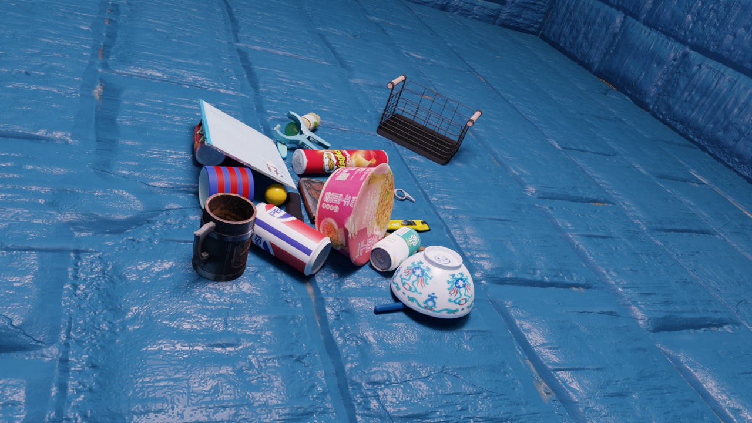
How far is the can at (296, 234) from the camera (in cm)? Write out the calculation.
Edge pixels: (256, 207), (329, 252)
Real size parallel to the image plane: about 14.0 cm
Size in pixels = sqrt((329 - 256)^2 + (252 - 207)^2) = 86 px
Focal length: about 540 px
Depth = focal length * real size / size in pixels = 540 * 14.0 / 86 = 87.9 cm
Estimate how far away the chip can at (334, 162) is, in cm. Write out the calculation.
Edge pixels: (291, 162), (388, 162)
Real size parallel to the image plane: about 20.8 cm
Size in pixels = 388 - 291 = 97 px
Depth = focal length * real size / size in pixels = 540 * 20.8 / 97 = 115.8 cm
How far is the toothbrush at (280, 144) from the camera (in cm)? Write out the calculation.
Edge pixels: (276, 124), (285, 158)
Real size parallel to the image plane: about 7.7 cm
Size in pixels = sqrt((285 - 276)^2 + (158 - 124)^2) = 35 px
Depth = focal length * real size / size in pixels = 540 * 7.7 / 35 = 118.8 cm
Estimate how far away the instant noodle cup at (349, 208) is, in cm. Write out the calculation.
Edge pixels: (356, 167), (356, 265)
Real size parallel to the image plane: about 16.9 cm
Size in pixels = 265 - 167 = 98 px
Depth = focal length * real size / size in pixels = 540 * 16.9 / 98 = 93.1 cm
